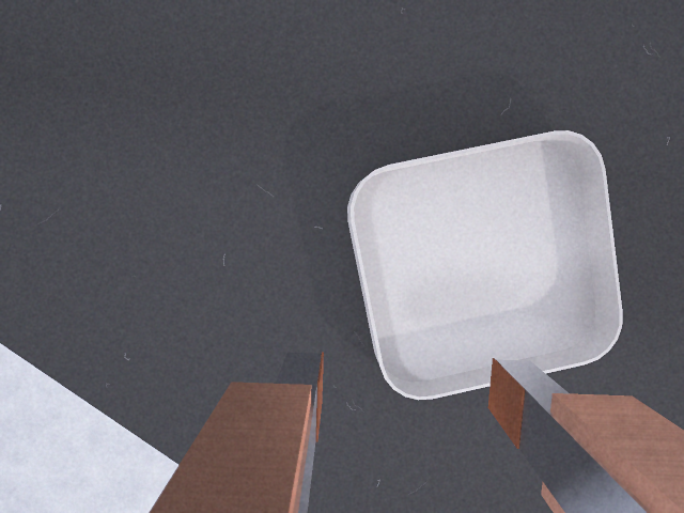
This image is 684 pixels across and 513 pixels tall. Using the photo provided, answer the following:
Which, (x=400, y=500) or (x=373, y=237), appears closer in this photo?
(x=373, y=237)

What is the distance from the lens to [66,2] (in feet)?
0.785

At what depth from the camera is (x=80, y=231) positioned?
0.836 feet

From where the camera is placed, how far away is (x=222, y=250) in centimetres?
26.1

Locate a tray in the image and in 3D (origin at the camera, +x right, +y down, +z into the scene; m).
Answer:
(486, 262), at (0.099, 0.004, 0.270)

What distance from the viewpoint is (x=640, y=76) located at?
0.265 meters

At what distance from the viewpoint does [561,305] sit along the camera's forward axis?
276 millimetres

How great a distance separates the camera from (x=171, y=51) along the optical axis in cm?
24.6

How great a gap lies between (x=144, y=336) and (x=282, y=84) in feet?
0.620

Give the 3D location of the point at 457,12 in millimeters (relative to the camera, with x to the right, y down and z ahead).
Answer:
(74, -157, 253)

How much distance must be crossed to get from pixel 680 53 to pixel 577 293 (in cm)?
17.4

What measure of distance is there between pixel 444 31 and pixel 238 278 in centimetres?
20.9

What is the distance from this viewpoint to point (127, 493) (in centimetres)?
115.0

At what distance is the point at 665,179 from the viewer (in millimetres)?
274

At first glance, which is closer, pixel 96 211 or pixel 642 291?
pixel 96 211

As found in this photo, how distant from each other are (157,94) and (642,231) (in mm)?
339

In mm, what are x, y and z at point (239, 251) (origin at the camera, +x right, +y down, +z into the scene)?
(-68, -3, 262)

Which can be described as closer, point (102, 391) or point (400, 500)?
point (102, 391)
